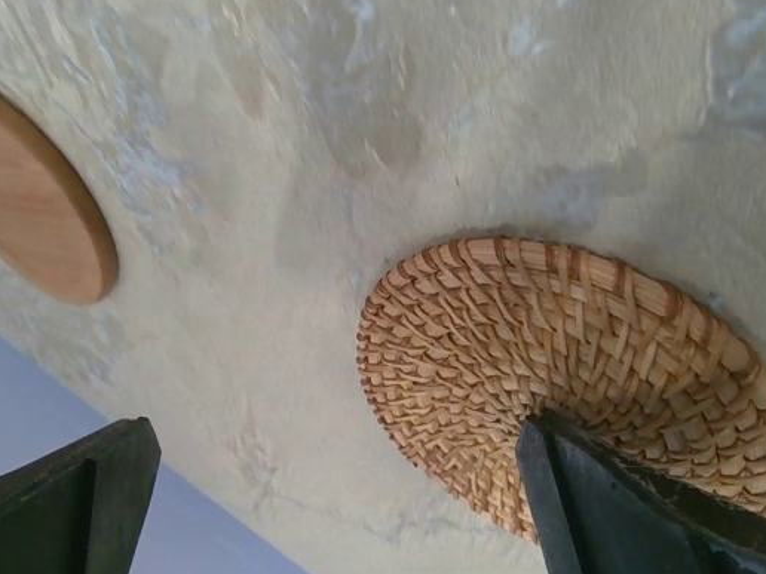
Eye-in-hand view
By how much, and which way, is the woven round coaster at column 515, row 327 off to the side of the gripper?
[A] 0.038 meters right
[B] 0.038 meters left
[A] 0.038 meters right

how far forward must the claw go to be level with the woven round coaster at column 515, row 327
0.009 meters

